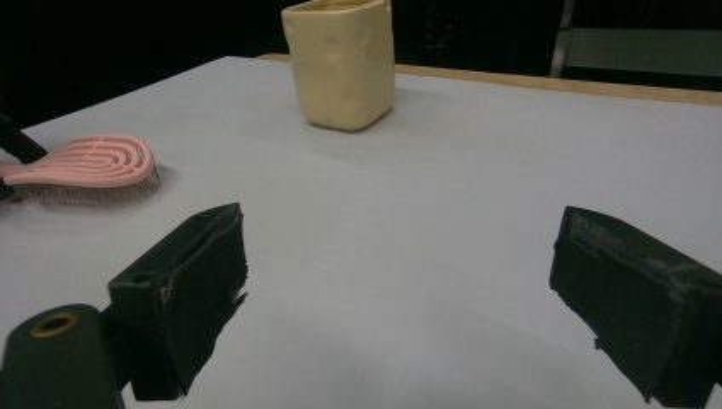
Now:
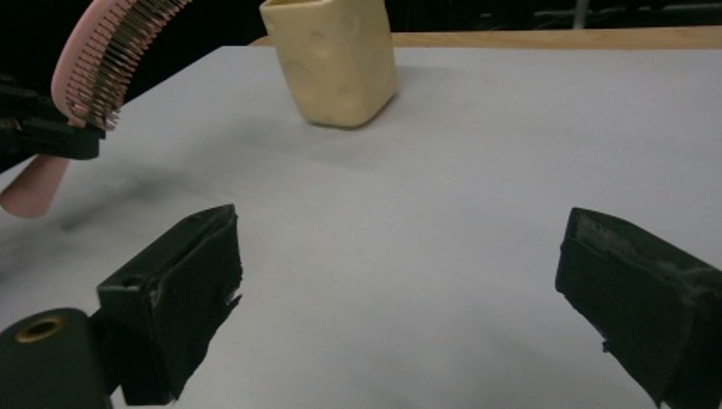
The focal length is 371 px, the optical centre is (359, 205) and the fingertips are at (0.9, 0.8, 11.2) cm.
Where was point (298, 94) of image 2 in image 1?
[304, 94]
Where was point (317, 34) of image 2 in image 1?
[332, 40]
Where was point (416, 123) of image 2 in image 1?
[409, 132]
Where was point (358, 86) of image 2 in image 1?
[361, 91]
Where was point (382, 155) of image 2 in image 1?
[378, 155]
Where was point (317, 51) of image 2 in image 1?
[329, 55]
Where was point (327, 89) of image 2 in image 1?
[333, 91]
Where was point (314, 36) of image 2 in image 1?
[328, 41]
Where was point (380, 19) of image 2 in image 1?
[387, 37]
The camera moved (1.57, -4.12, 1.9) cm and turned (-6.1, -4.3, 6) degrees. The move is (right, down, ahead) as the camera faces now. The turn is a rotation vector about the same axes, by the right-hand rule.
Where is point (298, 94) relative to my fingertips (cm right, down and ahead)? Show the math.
Match in image 1: (304, 94)
Lens distortion: small
Without the rotation = (304, 94) rotated by (6.1, 4.3, -6) degrees = (317, 56)
Parallax in y = 56 − 94 = -38 px
Pixels from centre = 56 − 205 = -149 px
Depth = (focal length × move down − pixels from centre × move ahead) / parallax = (371 × (-4.12) − (-149) × 1.9) / (-38) = (-1528.52 − (-283.1)) / (-38) = -1245.42 / (-38) = 32.8 cm
Right of the camera = (x − centre x) × depth / focal length = (298 − 359) × 32.8 / 371 = -5.4 cm
Down from the camera = (y − centre y) × depth / focal length = (94 − 205) × 32.8 / 371 = -9.8 cm
From the fingertips = (right, down, depth) − fingertips = (-5.4, -9.8, 32.8) − (0.9, 0.8, 11.2) = (-6.3, -10.6, 21.6) cm
Between the fingers? no
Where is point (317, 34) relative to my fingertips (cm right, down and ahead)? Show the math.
Match in image 1: (332, 40)
Lens distortion: small
Without the rotation = (332, 40) rotated by (6.1, 4.3, -6) degrees = (339, -6)
Parallax in y = -6 − 34 = -40 px
Pixels from centre = -6 − 205 = -211 px
Depth = (focal length × move down − pixels from centre × move ahead) / parallax = (371 × (-4.12) − (-211) × 1.9) / (-40) = (-1528.52 − (-400.9)) / (-40) = -1127.62 / (-40) = 28.2 cm
Right of the camera = (x − centre x) × depth / focal length = (317 − 359) × 28.2 / 371 = -3.2 cm
Down from the camera = (y − centre y) × depth / focal length = (34 − 205) × 28.2 / 371 = -13.0 cm
From the fingertips = (right, down, depth) − fingertips = (-3.2, -13.0, 28.2) − (0.9, 0.8, 11.2) = (-4.1, -13.8, 17.0) cm
Between the fingers? no
